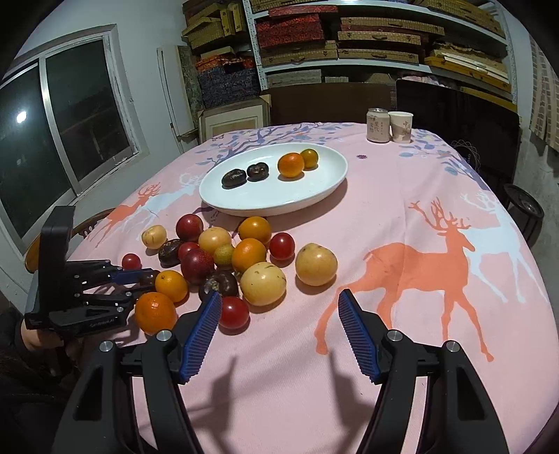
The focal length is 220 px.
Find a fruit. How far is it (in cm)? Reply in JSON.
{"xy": [315, 262], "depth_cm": 19.2}
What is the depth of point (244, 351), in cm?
16.0
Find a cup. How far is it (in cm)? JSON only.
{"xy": [400, 120], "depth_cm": 43.7}
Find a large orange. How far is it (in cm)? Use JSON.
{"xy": [156, 313], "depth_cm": 16.2}
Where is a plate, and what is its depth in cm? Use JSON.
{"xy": [272, 196], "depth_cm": 33.6}
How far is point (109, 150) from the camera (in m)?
1.030
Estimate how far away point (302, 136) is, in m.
0.596
